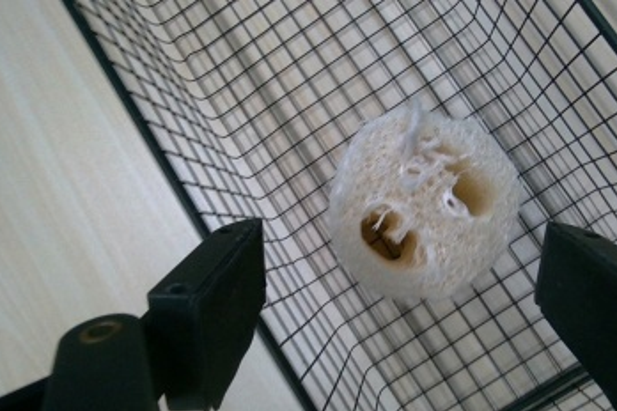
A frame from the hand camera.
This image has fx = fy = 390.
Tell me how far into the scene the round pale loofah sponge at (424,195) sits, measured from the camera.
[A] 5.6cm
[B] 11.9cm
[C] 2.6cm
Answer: [B]
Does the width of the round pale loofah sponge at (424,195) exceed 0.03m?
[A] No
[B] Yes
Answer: [B]
